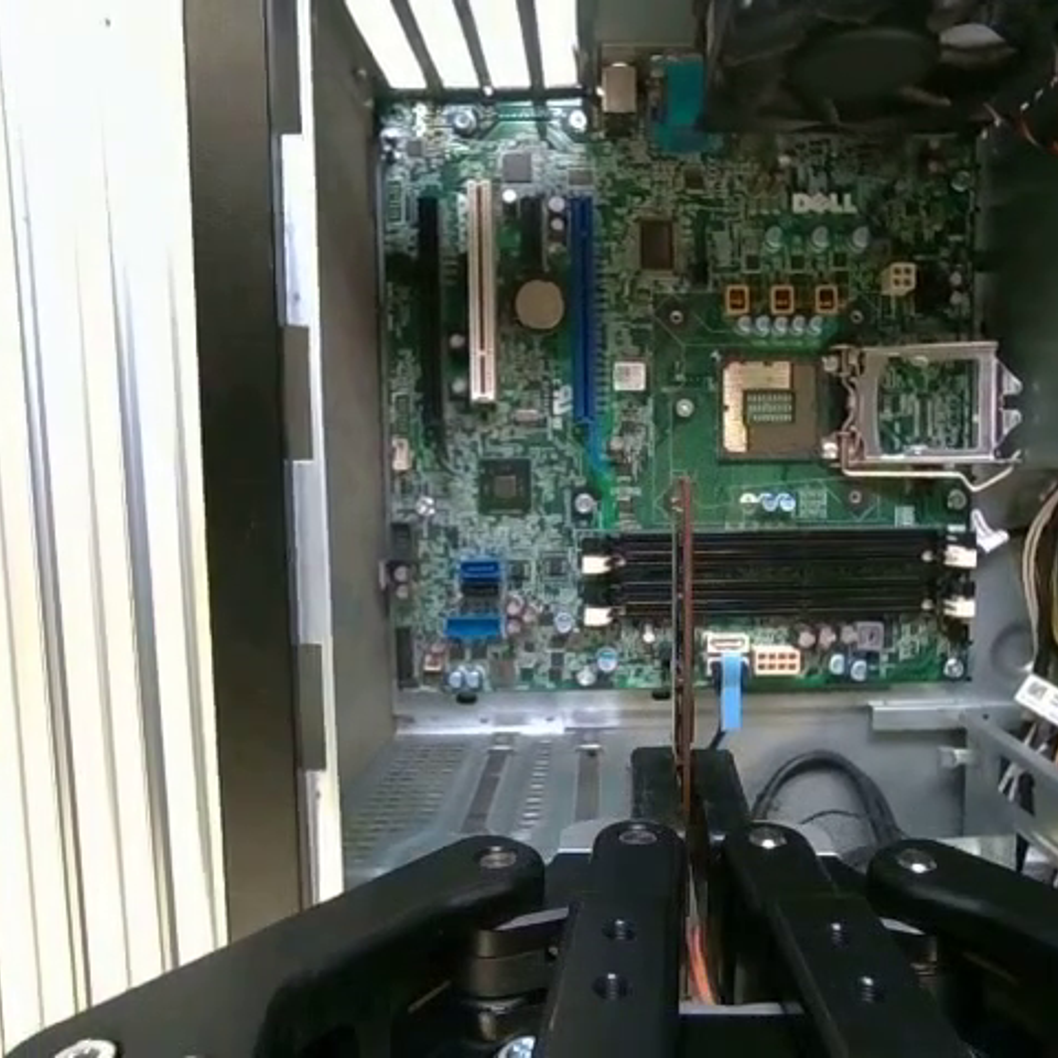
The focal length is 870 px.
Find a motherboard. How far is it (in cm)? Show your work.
Pixel: (635, 303)
Edges: (386, 381), (990, 373)
Size in the image = sqrt((990 - 386)^2 + (381 - 373)^2) = 604 px
Physical size ≈ 24.4 cm
Distance = focal length * physical size / size in the image = 870 * 24.4 / 604 = 35.1 cm
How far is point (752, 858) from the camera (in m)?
0.11
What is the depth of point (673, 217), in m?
0.36
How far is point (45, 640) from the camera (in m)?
0.38
